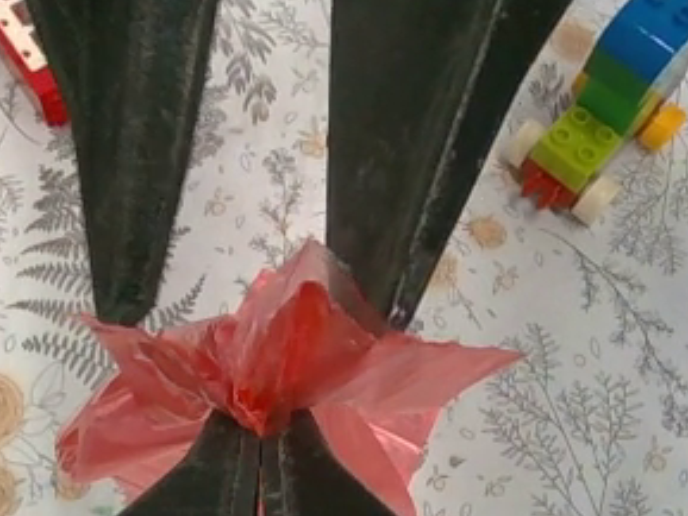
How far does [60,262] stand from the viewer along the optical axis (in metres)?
0.48

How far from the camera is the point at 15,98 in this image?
51.7 cm

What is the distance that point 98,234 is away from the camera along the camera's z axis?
112 millimetres

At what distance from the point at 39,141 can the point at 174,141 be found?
0.43 meters

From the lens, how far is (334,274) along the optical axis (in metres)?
0.14

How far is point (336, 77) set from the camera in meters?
0.15

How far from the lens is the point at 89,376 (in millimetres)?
457

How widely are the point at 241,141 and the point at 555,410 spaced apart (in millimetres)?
221

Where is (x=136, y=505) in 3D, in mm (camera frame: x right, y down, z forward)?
(-21, 25, 93)

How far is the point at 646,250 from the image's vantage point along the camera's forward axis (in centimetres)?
52.2

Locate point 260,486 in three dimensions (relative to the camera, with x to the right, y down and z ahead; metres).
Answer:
(-0.009, 0.025, 0.101)

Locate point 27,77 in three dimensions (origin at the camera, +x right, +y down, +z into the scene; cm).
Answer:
(-16.8, -9.6, 48.7)

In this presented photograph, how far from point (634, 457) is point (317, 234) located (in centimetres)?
19.6

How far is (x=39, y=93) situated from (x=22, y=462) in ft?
0.63

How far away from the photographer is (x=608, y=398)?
484mm

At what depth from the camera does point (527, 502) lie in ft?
1.50

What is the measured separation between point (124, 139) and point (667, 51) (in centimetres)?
36.8

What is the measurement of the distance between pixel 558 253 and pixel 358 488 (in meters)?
0.43

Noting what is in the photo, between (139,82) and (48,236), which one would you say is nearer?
(139,82)

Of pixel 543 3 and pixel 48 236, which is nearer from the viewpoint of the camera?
pixel 543 3
